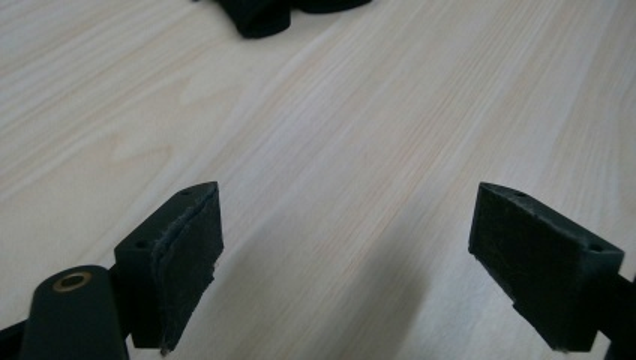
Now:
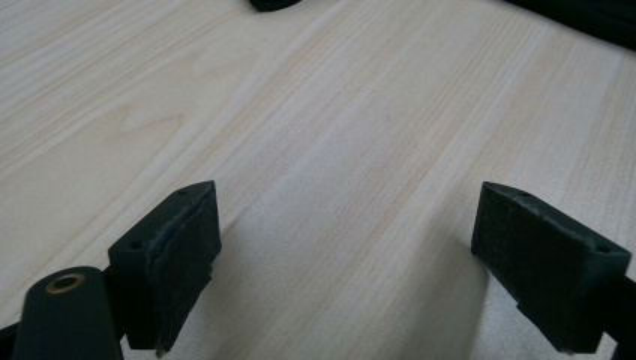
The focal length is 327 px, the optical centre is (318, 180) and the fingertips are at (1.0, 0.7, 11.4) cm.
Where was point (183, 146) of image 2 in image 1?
[172, 179]
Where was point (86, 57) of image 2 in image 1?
[71, 80]
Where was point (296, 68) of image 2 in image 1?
[281, 100]
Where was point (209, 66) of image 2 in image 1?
[196, 96]
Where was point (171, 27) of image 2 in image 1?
[158, 52]
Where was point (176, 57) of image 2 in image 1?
[163, 85]
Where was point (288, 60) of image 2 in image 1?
[274, 92]
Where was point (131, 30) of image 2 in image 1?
[116, 53]
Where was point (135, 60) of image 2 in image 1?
[122, 86]
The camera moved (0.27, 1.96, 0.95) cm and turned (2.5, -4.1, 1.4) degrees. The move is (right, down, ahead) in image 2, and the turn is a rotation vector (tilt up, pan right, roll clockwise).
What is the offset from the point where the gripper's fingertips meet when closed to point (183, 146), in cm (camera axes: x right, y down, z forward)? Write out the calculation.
Match in image 1: (172, 179)
Lens distortion: small
Without the rotation = (172, 179) rotated by (-2.5, 4.1, -1.4) degrees = (199, 196)
Shift in y = 196 - 146 = 50 px
Pixels from centre = 196 - 180 = 16 px
Depth = (focal length * move down - pixels from centre * move ahead) / shift = (327 * 1.96 - 16 * 0.95) / 50 = (640.92 - 15.2) / 50 = 625.72 / 50 = 12.5 cm
Right of the camera = (x - centre x) * depth / focal length = (183 - 318) * 12.5 / 327 = -5.2 cm
Down from the camera = (y - centre y) * depth / focal length = (146 - 180) * 12.5 / 327 = -1.3 cm
Offset = (right, down, depth) - fingertips = (-5.2, -1.3, 12.5) - (1.0, 0.7, 11.4) = (-6.2, -2.0, 1.1) cm
Would the fingertips close on that exact spot? no
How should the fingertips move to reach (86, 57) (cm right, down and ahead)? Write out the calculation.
Match in image 1: (71, 80)
Lens distortion: small
Without the rotation = (71, 80) rotated by (-2.5, 4.1, -1.4) degrees = (106, 105)
Shift in y = 105 - 57 = 48 px
Pixels from centre = 105 - 180 = -75 px
Depth = (focal length * move down - pixels from centre * move ahead) / shift = (327 * 1.96 - (-75) * 0.95) / 48 = (640.92 - (-71.25)) / 48 = 712.17 / 48 = 14.8 cm
Right of the camera = (x - centre x) * depth / focal length = (86 - 318) * 14.8 / 327 = -10.5 cm
Down from the camera = (y - centre y) * depth / focal length = (57 - 180) * 14.8 / 327 = -5.6 cm
Offset = (right, down, depth) - fingertips = (-10.5, -5.6, 14.8) - (1.0, 0.7, 11.4) = (-11.5, -6.3, 3.4) cm
Would the fingertips close on that exact spot? no
